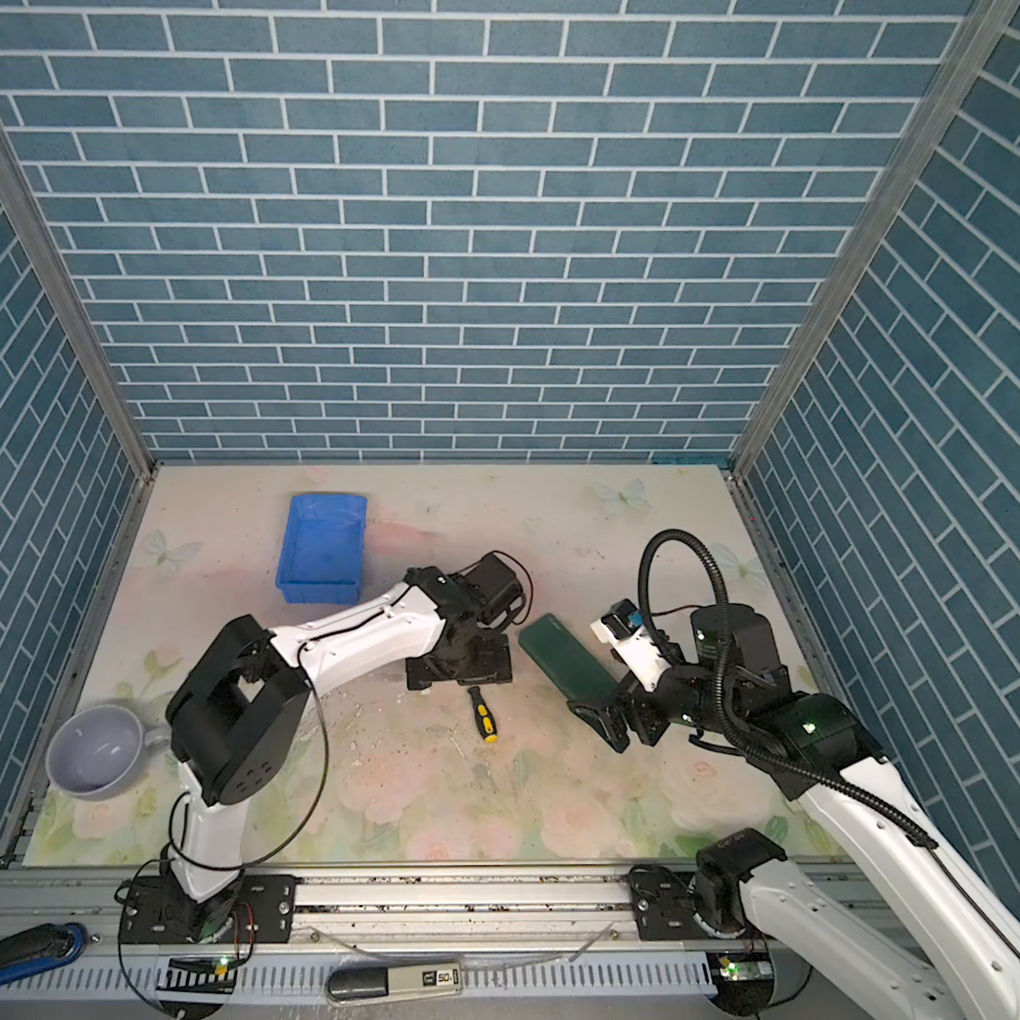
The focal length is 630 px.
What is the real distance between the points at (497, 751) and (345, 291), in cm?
72.9
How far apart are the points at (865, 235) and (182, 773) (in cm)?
110.5
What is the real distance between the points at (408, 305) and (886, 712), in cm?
92.9
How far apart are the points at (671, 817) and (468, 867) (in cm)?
27.6
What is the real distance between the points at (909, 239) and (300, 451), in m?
1.02
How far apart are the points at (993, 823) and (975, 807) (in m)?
0.03
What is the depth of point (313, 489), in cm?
118.9
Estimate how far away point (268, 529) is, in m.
1.12
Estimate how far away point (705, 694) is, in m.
0.61
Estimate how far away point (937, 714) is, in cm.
80.2
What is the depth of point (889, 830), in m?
0.47
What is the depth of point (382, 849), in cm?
80.4
